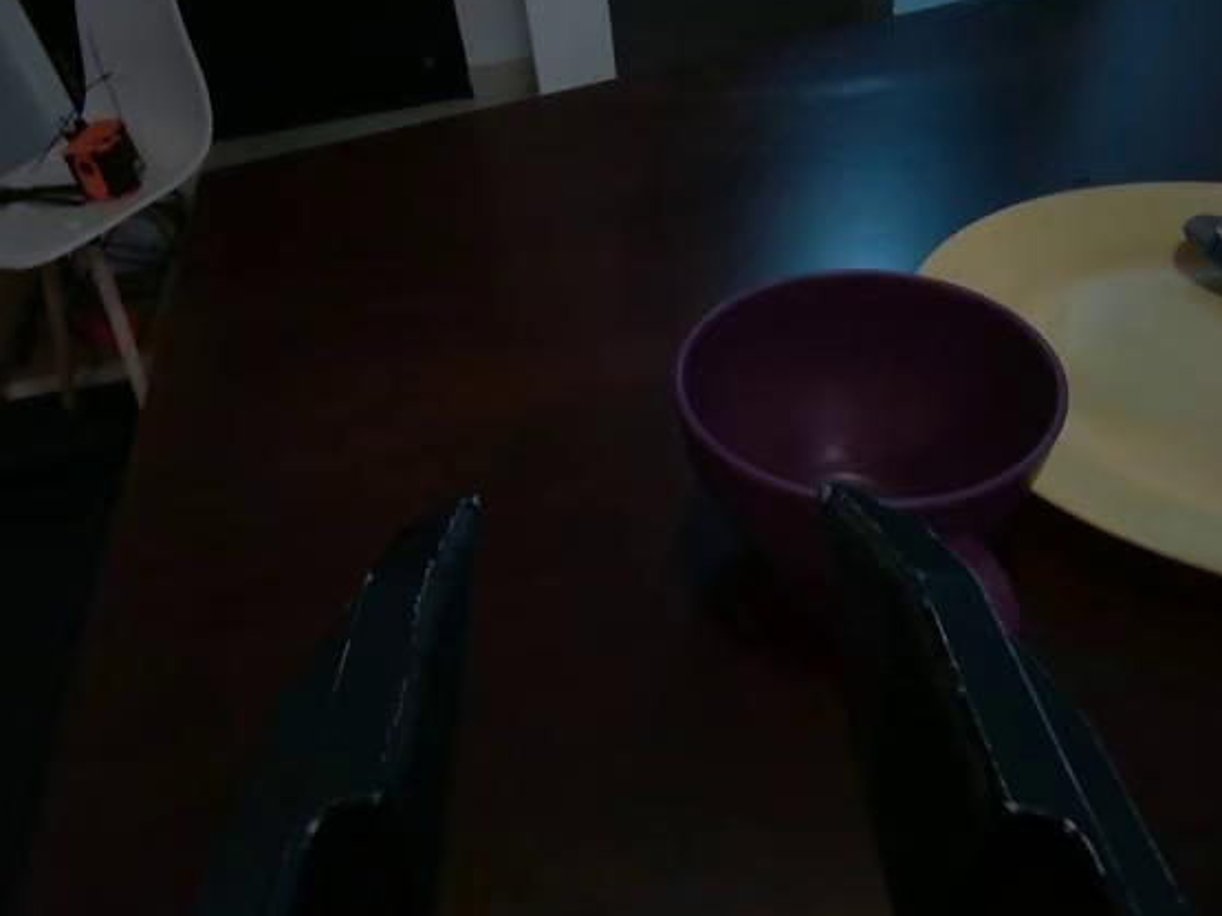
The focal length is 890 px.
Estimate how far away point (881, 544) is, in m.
0.090
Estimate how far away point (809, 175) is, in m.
0.451
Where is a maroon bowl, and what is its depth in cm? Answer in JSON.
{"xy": [901, 386], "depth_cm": 27.1}
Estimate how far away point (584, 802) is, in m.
0.218
